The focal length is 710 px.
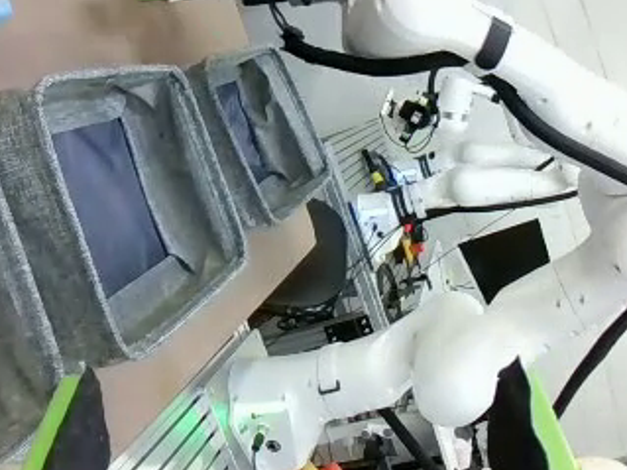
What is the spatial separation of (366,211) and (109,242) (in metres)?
1.56

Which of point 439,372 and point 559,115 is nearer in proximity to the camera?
point 559,115

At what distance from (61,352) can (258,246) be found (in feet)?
1.63

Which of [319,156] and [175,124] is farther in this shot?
[319,156]

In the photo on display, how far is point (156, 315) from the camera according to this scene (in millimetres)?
649

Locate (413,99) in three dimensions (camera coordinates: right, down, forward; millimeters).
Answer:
(294, -390, 2034)

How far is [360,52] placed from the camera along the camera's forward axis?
0.79 metres

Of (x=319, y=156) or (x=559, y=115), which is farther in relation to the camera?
(x=319, y=156)

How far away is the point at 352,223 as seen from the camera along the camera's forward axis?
2.09 meters

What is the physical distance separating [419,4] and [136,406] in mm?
474

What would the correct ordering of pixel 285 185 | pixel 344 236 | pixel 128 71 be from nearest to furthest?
pixel 128 71, pixel 285 185, pixel 344 236

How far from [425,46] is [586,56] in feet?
10.47

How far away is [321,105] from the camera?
3.89m

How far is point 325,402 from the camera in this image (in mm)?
1024

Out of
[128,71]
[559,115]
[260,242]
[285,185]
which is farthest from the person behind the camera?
[285,185]

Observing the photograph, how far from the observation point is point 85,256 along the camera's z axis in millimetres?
476

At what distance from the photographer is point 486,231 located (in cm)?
298.5

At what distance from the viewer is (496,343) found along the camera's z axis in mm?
893

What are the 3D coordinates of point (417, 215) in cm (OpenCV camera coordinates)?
(32.3, -5.9, 219.6)

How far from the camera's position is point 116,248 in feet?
2.14

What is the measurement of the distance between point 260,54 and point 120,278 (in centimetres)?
49.4

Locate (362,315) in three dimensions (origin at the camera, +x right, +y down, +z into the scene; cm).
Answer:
(15.0, 24.3, 214.7)

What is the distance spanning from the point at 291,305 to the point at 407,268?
2.874ft
